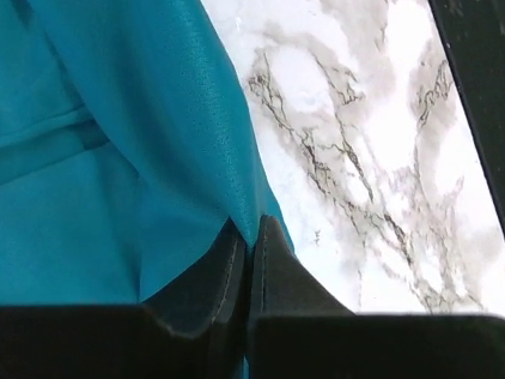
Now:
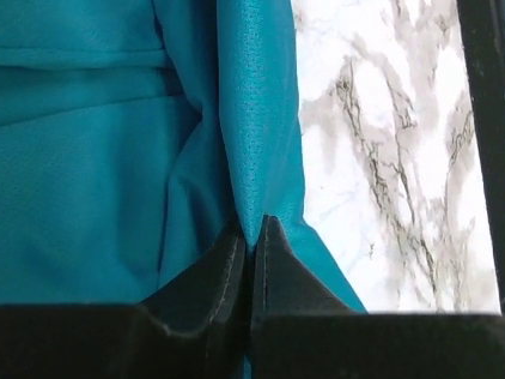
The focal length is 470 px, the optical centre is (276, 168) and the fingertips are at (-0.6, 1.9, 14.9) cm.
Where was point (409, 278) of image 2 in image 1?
[373, 257]
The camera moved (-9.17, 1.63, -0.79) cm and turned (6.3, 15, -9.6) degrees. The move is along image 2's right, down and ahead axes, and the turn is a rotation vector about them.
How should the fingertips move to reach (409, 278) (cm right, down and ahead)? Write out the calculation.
Same point in image 1: (373, 257)
Lens distortion: small
With the camera's turn undone = (373, 257) rotated by (-6.3, -15, 9.6) degrees = (229, 315)
Disparity in x = 229 - 409 = -180 px
Pixels from centre = 229 - 276 = -47 px
Depth = (focal length * move right - pixels from centre * move ahead) / disparity = (470 * (-9.17) - (-47) * (-0.79)) / (-180) = (-4309.9 - 37.13) / (-180) = -4347.03 / (-180) = 24.2 cm
Right of the camera = (x - centre x) * depth / focal length = (409 - 276) * 24.2 / 470 = 6.8 cm
Down from the camera = (y - centre y) * depth / focal length = (278 - 168) * 24.2 / 470 = 5.7 cm
Offset = (right, down, depth) - fingertips = (6.8, 5.7, 24.2) - (-0.6, 1.9, 14.9) = (7.4, 3.8, 9.3) cm
Between the fingers? no
